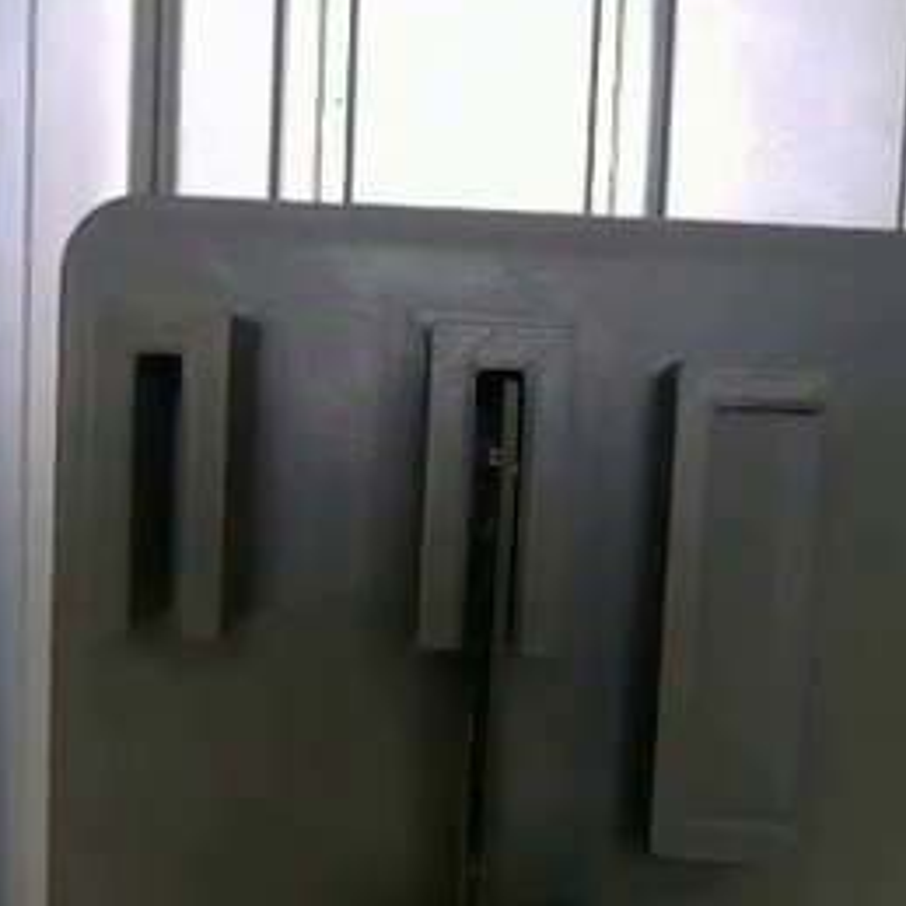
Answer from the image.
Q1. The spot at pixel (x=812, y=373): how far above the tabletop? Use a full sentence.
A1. Relative to the tabletop, the height of the spot at pixel (x=812, y=373) is 0.6 inches.

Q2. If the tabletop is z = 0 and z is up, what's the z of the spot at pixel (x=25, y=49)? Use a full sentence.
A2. Measured up from the tabletop, the spot at pixel (x=25, y=49) is at 0.0 inches.

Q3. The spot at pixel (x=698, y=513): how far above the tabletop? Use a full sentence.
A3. The spot at pixel (x=698, y=513) is 0.6 inches above the tabletop.

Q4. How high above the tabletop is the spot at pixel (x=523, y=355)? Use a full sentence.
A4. Measured up from the tabletop, the spot at pixel (x=523, y=355) is at 1.1 inches.

